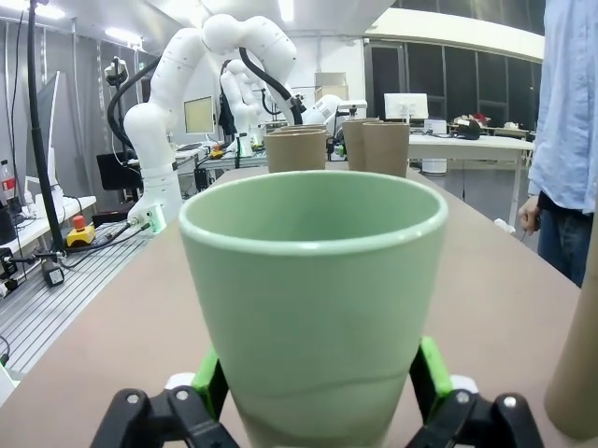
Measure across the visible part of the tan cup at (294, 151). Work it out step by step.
Physical size ≈ 7.9 cm
Opposite edges: (267, 153), (325, 149)
Size in the image = sqrt((325 - 267)^2 + (153 - 149)^2) = 58 px
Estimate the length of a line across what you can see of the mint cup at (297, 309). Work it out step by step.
Physical size ≈ 5.8 cm
Opposite edges: (202, 309), (427, 309)
Size in the image = 427 - 202 = 225 px
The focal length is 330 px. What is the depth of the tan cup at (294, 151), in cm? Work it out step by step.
Depth = focal length * physical size / size in the image = 330 * 7.9 / 58 = 44.9 cm
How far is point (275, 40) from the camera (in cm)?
89.0
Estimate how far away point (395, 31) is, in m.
5.167
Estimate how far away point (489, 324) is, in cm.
27.3
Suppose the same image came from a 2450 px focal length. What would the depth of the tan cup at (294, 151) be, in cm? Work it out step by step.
Depth = focal length * physical size / size in the image = 2450 * 7.9 / 58 = 333.7 cm
